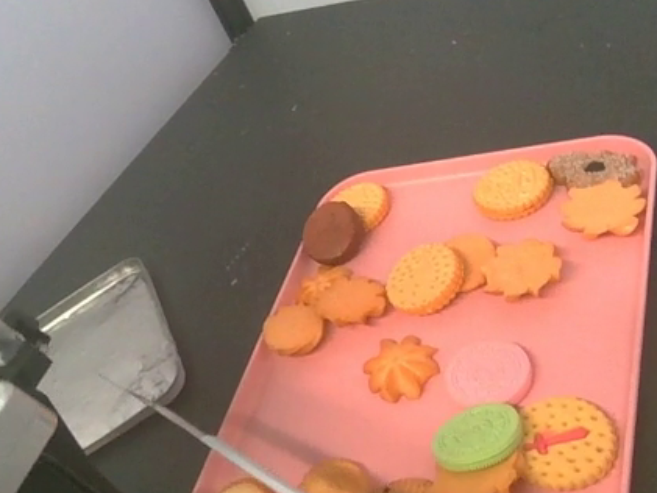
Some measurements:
Input: Which horizontal direction in the frame leads the orange cookie at pixel (425, 280) to the pink tray at pixel (305, 417)?
A) left
B) right
Output: A
Input: With respect to the pink tray at pixel (305, 417), does the orange cookie at pixel (425, 280) appear down or up in the frame?
A) down
B) up
Output: B
Input: Is the orange cookie at pixel (425, 280) under 8.5 cm across?
A) Yes
B) No
Output: A
